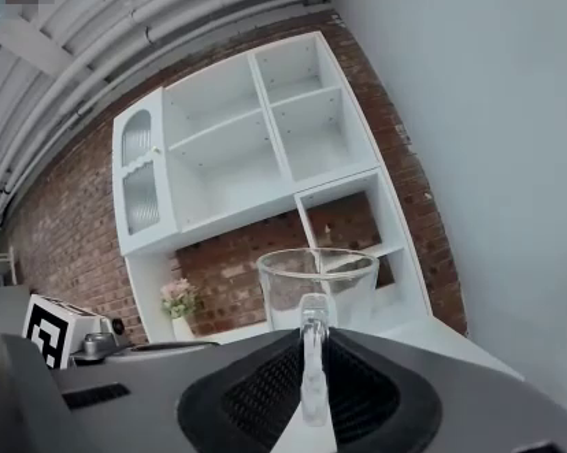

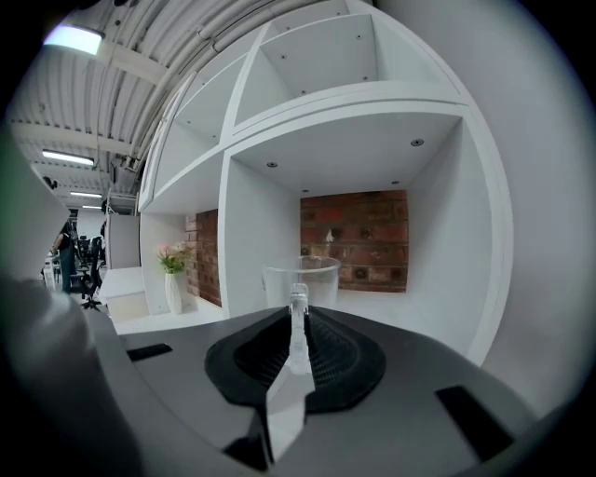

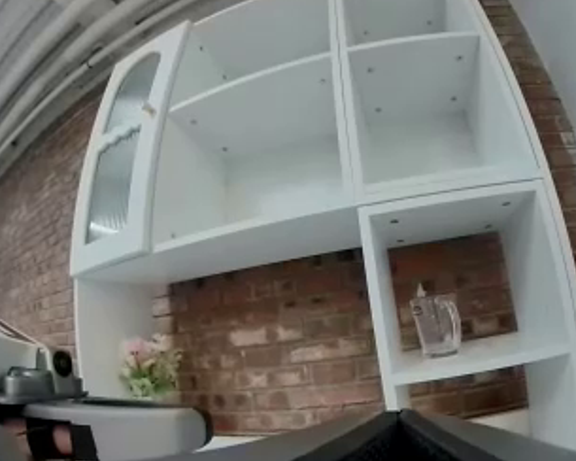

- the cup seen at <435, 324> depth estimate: 0.385 m
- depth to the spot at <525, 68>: 0.639 m
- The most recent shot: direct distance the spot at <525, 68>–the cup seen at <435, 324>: 0.878 m
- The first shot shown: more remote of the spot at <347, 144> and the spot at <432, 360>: the spot at <347, 144>
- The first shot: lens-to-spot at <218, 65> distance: 0.723 m
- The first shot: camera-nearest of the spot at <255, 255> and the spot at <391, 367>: the spot at <391, 367>
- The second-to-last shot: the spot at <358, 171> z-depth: 0.202 m
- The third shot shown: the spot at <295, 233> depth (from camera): 0.522 m
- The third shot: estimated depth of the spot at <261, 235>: 0.521 m
